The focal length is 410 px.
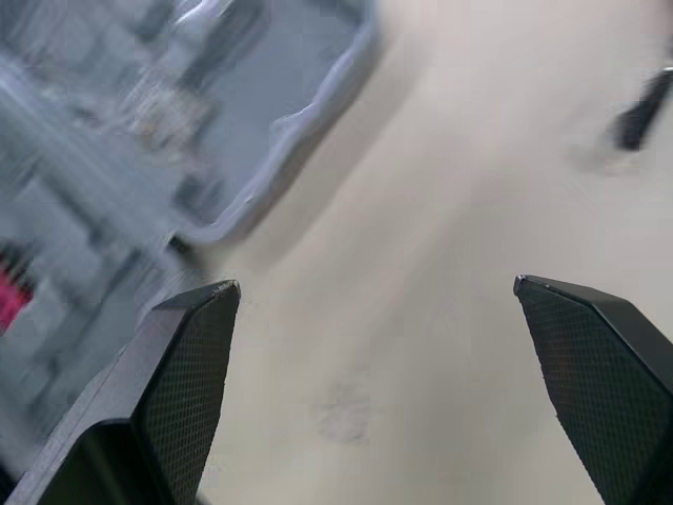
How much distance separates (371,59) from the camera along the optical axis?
173mm

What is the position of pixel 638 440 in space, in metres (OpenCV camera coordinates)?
(0.045, 0.029, 0.061)

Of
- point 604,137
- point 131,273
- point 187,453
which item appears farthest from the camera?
point 131,273

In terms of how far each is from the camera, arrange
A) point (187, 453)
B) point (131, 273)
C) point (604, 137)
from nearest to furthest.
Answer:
1. point (187, 453)
2. point (604, 137)
3. point (131, 273)

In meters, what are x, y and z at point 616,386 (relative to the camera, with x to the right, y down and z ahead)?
(0.045, 0.022, 0.066)

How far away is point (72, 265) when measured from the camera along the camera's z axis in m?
0.192

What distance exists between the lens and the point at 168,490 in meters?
0.061

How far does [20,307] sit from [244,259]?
0.113 m

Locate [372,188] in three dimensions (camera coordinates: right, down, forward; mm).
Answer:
(14, -26, 170)

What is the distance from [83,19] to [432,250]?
21.6 centimetres

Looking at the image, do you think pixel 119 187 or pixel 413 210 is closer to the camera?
pixel 413 210

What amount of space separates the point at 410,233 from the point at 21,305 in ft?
0.605

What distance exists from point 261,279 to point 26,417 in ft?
0.412

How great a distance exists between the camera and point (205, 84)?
0.189 m

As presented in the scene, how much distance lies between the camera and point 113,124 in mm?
197

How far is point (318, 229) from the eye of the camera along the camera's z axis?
174 millimetres

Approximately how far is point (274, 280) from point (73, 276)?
0.097 meters

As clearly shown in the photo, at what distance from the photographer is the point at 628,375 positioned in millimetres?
63

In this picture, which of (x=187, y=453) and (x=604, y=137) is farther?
(x=604, y=137)

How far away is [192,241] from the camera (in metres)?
0.170

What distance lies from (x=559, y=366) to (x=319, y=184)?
0.118 meters

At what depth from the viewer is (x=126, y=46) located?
0.206 metres
